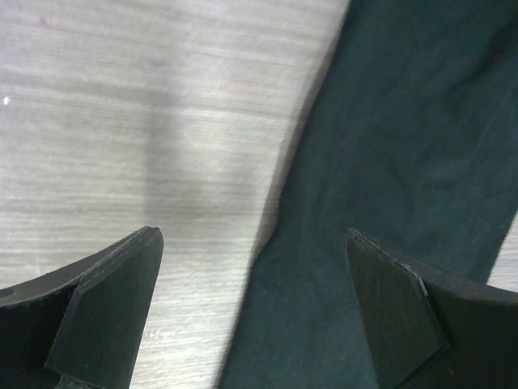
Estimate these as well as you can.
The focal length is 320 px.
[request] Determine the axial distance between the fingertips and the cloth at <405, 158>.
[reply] 0.081 meters
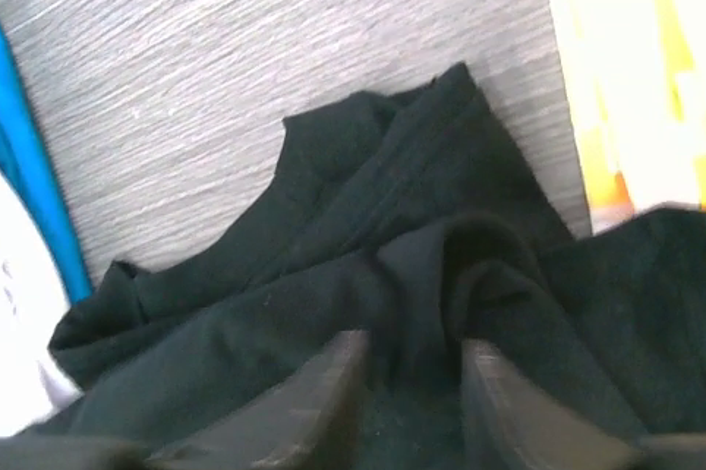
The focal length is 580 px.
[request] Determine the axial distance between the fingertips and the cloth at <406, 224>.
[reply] 0.053 meters
